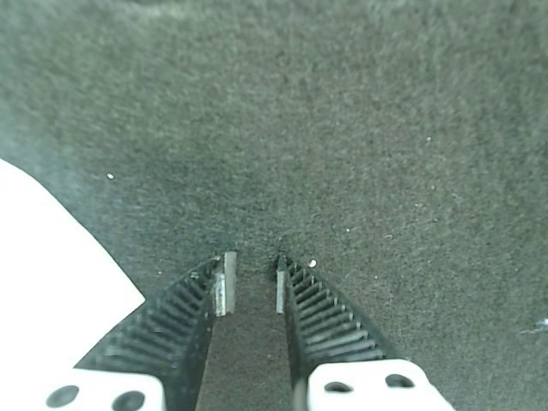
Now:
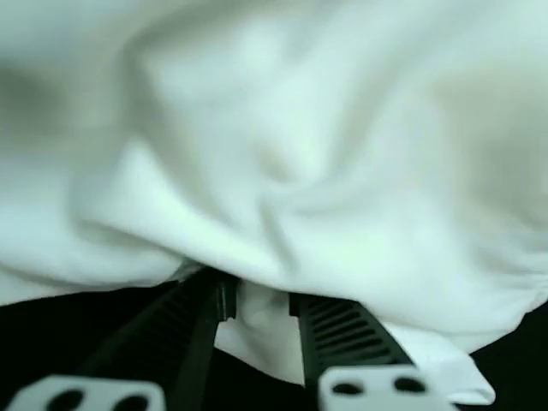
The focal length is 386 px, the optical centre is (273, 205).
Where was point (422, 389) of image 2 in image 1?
on the gripper
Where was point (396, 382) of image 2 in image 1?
on the gripper
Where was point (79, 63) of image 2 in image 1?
out of view
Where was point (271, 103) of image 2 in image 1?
out of view
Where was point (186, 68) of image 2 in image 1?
out of view
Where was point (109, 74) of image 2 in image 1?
out of view
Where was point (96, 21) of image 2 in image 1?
out of view
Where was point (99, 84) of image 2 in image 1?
out of view
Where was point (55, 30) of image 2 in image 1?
out of view
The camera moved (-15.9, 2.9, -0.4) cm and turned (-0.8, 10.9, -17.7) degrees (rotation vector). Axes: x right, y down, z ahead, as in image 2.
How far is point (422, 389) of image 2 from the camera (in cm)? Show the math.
Match in image 1: it moves with the camera, so can't triangulate
Estimated depth ≈ 9.0 cm
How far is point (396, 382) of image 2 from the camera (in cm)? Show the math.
Match in image 1: it moves with the camera, so can't triangulate
Estimated depth ≈ 9.2 cm
